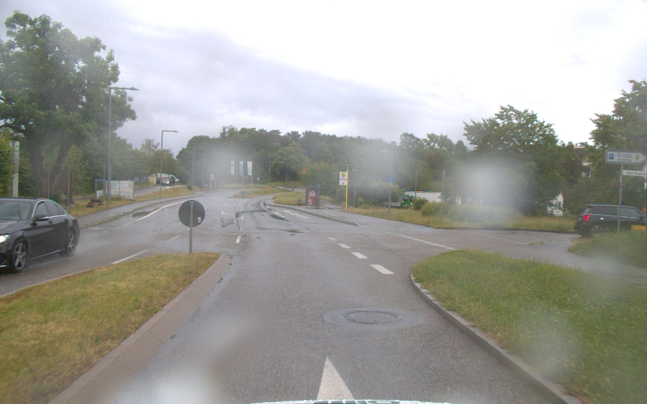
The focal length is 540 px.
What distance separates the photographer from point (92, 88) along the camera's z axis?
118 feet

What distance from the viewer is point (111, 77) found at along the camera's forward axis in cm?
4105

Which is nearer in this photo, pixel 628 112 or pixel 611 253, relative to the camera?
pixel 611 253

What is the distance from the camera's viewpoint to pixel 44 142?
117 ft

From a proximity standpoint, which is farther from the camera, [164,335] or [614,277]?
[614,277]

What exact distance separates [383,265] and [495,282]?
4437mm

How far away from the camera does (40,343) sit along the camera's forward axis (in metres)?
4.96

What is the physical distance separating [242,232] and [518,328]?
1868cm

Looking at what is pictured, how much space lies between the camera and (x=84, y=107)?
37.6 meters

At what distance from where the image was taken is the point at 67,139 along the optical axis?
3573 centimetres

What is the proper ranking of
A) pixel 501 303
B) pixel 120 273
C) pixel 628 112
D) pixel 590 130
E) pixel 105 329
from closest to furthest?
pixel 105 329, pixel 501 303, pixel 120 273, pixel 590 130, pixel 628 112

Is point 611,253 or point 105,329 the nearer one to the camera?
point 105,329

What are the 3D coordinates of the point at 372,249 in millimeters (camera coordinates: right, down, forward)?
(1324, 1484, 16544)

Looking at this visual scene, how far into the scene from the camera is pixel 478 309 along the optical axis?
678 centimetres

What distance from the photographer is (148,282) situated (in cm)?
847

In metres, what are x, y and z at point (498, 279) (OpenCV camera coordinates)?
(2.73, 1.23, 8.74)

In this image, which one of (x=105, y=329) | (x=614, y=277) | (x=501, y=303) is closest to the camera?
(x=105, y=329)

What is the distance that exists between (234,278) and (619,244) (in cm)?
968

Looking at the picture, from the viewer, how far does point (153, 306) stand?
7.05 meters

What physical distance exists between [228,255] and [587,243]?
10.1m

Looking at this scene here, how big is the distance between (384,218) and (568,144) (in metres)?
14.1

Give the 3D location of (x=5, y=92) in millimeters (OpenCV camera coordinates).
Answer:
(-21043, -6622, 35419)

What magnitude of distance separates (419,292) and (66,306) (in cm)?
518
